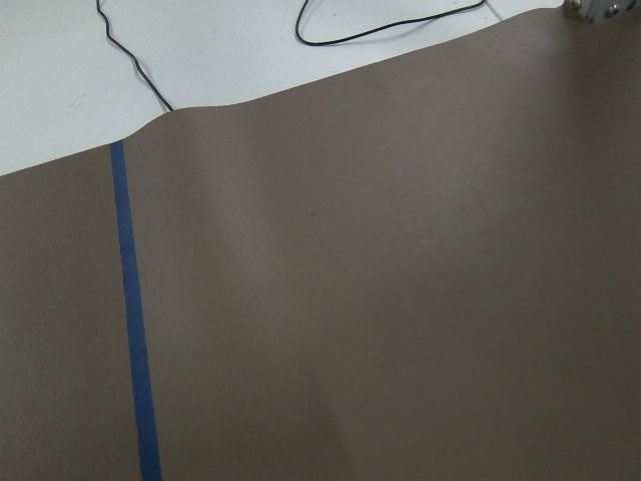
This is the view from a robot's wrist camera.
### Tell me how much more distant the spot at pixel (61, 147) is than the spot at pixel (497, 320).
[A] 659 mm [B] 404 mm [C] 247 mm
[C]

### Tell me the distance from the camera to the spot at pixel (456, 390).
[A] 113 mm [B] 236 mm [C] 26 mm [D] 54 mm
[B]

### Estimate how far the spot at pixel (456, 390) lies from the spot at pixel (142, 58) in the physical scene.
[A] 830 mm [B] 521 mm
[B]

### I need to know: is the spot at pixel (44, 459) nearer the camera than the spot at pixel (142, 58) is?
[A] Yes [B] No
[A]

